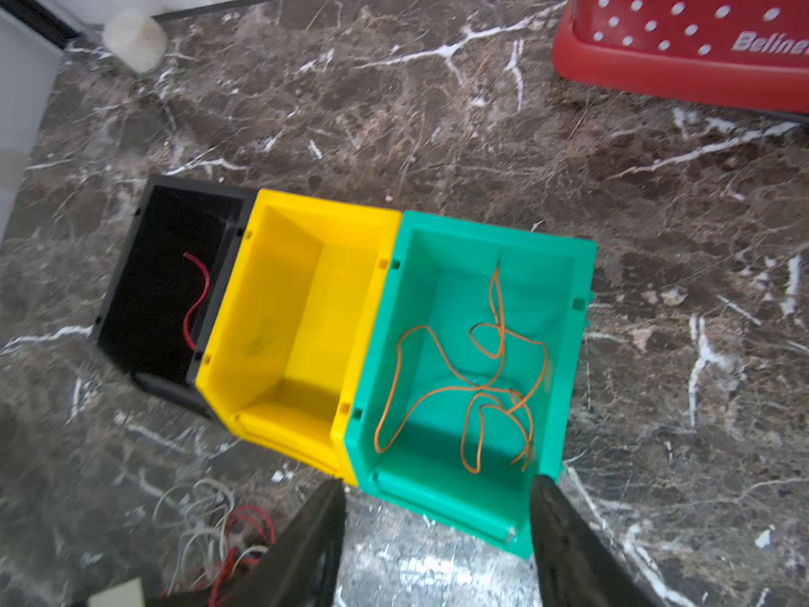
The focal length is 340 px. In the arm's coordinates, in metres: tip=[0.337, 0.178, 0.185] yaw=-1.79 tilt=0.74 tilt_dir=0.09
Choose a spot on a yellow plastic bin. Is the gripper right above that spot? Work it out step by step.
Yellow plastic bin: at (283, 360)
Going straight down, the gripper lands at: (496, 429)
Offset right in the picture: about -0.187 m
Offset up in the picture: about 0.049 m
Picture right, in the arm's axes = (cos(yaw), sin(yaw)) = (cos(-1.79), sin(-1.79)) = (-0.217, -0.976)
Picture up, in the arm's axes = (-sin(yaw), cos(yaw)) = (0.976, -0.217)
Move = offset right * picture right + offset up * picture up = -0.187 * (-0.217, -0.976) + 0.049 * (0.976, -0.217) = (0.088, 0.172) m
Target = tip + move = (0.337, 0.178) + (0.088, 0.172) = (0.425, 0.350) m
Length of the move = sqrt(0.088^2 + 0.172^2) = 0.193 m
Lined up (within 0.02 m)? 0.193 >= 0.02, so no
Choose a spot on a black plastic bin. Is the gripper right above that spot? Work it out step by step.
Black plastic bin: at (192, 216)
Going straight down, the gripper lands at: (496, 429)
Offset right in the picture: about -0.281 m
Offset up in the picture: about 0.175 m
Picture right, in the arm's axes = (cos(yaw), sin(yaw)) = (cos(-1.79), sin(-1.79)) = (-0.217, -0.976)
Picture up, in the arm's axes = (-sin(yaw), cos(yaw)) = (0.976, -0.217)
Move = offset right * picture right + offset up * picture up = -0.281 * (-0.217, -0.976) + 0.175 * (0.976, -0.217) = (0.232, 0.236) m
Target = tip + move = (0.337, 0.178) + (0.232, 0.236) = (0.569, 0.414) m
Length of the move = sqrt(0.232^2 + 0.236^2) = 0.331 m
Lined up (within 0.02 m)? 0.331 >= 0.02, so no
